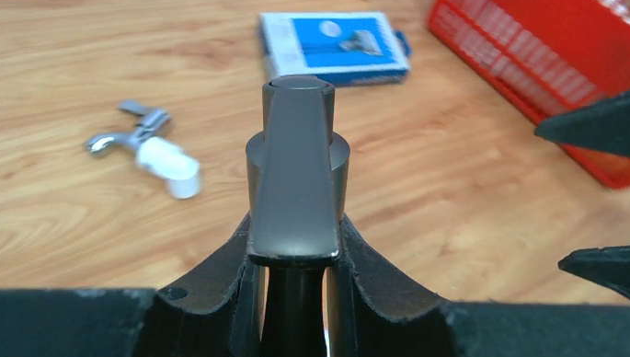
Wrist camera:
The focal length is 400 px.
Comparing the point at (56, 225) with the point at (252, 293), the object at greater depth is the point at (56, 225).
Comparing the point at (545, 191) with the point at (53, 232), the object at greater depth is the point at (545, 191).
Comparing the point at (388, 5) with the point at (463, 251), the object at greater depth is the point at (388, 5).
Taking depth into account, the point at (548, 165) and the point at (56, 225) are 621 millimetres apart.
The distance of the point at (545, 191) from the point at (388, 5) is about 379 millimetres.
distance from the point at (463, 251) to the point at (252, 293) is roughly 436 millimetres
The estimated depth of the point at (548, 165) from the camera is 573 millimetres.
